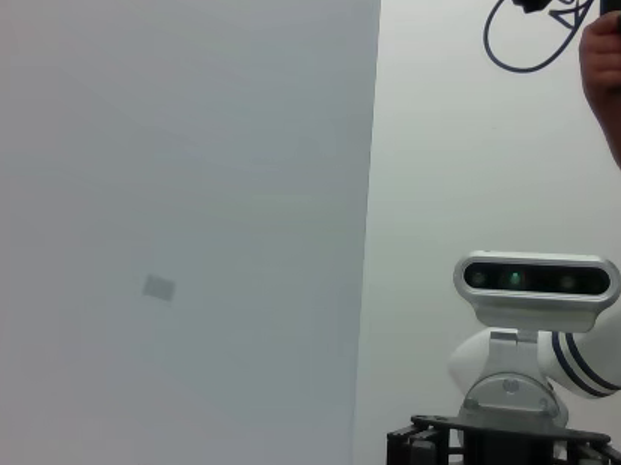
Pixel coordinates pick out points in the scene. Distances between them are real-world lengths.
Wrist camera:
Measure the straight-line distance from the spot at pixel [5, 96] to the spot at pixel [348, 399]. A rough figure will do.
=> 0.44 m
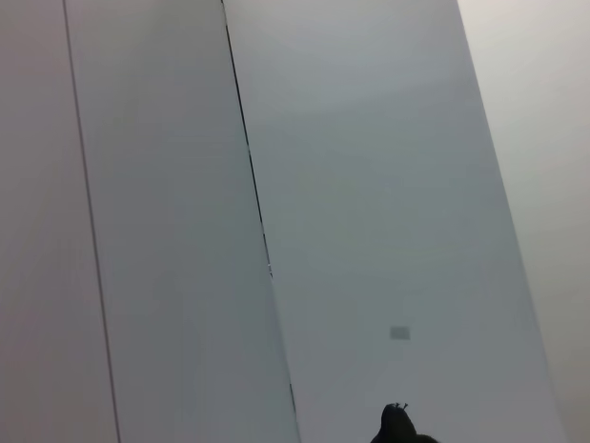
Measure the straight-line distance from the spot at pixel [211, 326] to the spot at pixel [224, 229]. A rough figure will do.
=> 0.16 m
